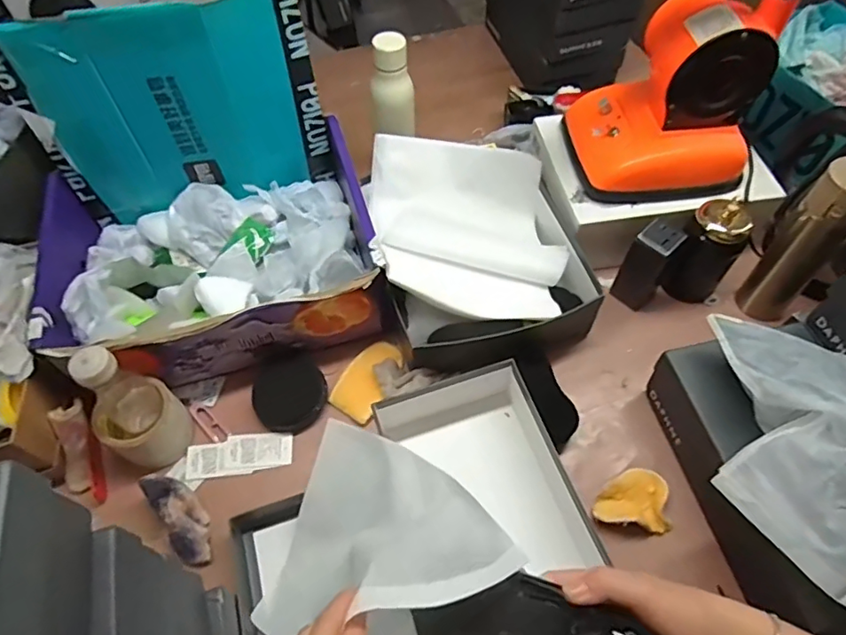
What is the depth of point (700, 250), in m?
0.723
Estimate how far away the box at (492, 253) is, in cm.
78.0
